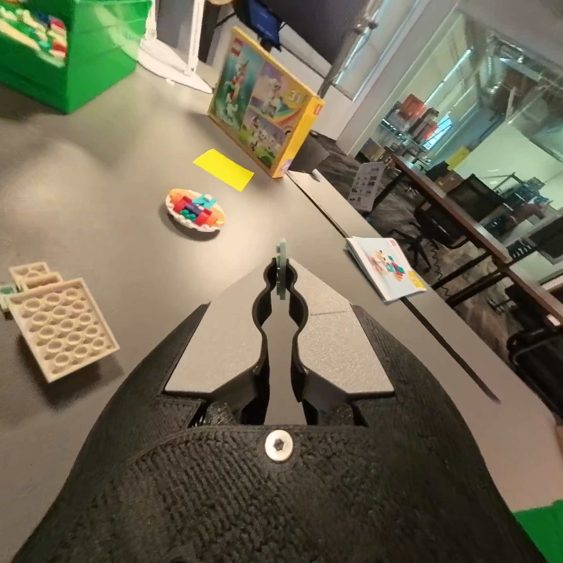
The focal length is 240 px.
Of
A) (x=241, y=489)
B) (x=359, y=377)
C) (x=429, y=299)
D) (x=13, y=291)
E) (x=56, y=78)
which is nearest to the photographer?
(x=241, y=489)

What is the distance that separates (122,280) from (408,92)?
6651 mm

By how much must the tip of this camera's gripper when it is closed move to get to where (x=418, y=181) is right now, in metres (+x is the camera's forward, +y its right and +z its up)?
(1.771, 1.119, 0.802)

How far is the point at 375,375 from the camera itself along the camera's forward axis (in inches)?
2.70

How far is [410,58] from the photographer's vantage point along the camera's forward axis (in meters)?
3.93

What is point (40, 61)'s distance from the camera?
217mm

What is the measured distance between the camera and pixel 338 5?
1.57 metres

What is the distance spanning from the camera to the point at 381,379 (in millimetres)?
67

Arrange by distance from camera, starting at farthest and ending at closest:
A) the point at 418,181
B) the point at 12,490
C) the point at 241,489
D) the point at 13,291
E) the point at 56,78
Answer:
the point at 418,181 > the point at 56,78 > the point at 13,291 > the point at 12,490 > the point at 241,489

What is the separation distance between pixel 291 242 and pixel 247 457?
307mm

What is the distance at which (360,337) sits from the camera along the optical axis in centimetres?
8.1

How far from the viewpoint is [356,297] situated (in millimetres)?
341

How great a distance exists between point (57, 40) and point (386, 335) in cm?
57.2

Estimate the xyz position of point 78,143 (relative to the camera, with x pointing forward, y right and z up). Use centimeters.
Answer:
(24.3, -20.9, 14.2)

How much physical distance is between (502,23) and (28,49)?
567.5 cm

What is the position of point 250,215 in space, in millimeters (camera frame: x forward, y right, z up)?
(329, -43, 91)

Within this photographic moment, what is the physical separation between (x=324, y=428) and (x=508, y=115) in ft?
23.88

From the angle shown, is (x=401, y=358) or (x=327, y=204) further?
(x=327, y=204)

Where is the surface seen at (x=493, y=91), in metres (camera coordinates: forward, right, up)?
(4.809, 4.325, 3.859)

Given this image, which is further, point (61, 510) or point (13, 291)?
point (13, 291)

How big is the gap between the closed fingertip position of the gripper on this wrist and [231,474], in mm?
119

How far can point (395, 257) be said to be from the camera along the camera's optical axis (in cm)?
47.8

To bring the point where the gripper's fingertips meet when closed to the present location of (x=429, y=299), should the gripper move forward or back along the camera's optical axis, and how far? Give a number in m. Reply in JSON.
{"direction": "forward", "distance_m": 0.331}

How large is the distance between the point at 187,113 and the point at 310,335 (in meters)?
0.51

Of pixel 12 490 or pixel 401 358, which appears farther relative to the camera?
pixel 12 490

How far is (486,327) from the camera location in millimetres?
2812

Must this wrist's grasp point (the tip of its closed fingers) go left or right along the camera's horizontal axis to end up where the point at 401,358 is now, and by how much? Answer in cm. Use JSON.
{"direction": "right", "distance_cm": 3.8}
